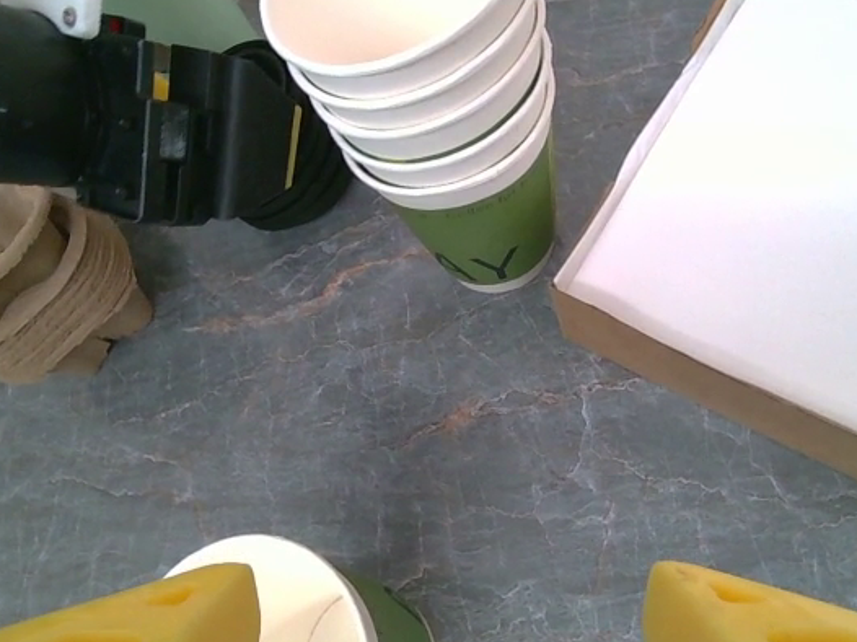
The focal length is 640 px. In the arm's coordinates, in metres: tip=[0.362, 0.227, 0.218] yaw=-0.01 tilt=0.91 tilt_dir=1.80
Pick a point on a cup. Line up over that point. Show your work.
Cup: at (370, 31)
Where the gripper would land: (587, 619)
Gap right in the image ≈ -0.039 m
Gap up in the image ≈ 0.179 m
Image right, in the arm's axes = (cos(yaw), sin(yaw)) = (cos(-0.01), sin(-0.01)) = (1.000, -0.010)
Image up, in the arm's axes = (-sin(yaw), cos(yaw)) = (0.010, 1.000)
Move = gap right × image right + gap up × image up = -0.039 × (1.000, -0.010) + 0.179 × (0.010, 1.000) = (-0.037, 0.179) m
Goal = tip + move = (0.362, 0.227) + (-0.037, 0.179) = (0.325, 0.406) m
Length of the move = √((-0.037)² + 0.179²) = 0.183 m
Lined up already (within 0.02 m)? 0.183 ≥ 0.02, so no
